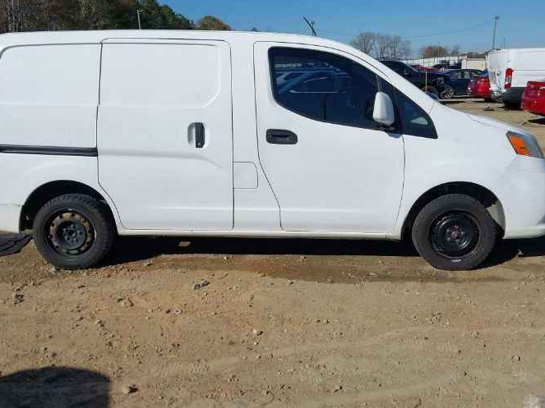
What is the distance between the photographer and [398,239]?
4771 millimetres

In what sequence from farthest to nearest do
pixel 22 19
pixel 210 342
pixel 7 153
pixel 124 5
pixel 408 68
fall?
pixel 124 5, pixel 22 19, pixel 408 68, pixel 7 153, pixel 210 342

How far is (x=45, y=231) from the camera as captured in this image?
15.8 ft

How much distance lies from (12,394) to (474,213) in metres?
3.70

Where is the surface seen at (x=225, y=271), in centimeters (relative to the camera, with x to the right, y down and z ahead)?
(-42, 60, 491)

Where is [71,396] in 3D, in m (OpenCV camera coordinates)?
(-1.15, 1.10, 3.14)

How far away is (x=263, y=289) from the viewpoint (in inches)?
178

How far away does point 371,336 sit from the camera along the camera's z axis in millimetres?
3794

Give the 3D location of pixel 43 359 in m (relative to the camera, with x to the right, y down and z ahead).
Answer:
(-1.47, 1.00, 3.53)

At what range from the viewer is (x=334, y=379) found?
3.30m

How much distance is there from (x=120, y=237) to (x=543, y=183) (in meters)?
4.11

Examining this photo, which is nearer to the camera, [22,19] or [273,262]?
[273,262]

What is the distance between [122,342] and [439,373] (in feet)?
6.78

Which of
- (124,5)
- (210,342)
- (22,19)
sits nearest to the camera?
(210,342)

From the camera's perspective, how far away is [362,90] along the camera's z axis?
4598 mm

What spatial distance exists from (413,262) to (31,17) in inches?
1762

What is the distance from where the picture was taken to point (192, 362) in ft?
11.5

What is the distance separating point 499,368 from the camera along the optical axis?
135 inches

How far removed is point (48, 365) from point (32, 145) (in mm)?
2002

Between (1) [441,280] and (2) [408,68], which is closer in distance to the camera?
(1) [441,280]

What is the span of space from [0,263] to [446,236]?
162 inches

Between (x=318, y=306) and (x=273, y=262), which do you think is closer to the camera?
(x=318, y=306)

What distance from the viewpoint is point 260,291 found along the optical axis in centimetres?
449
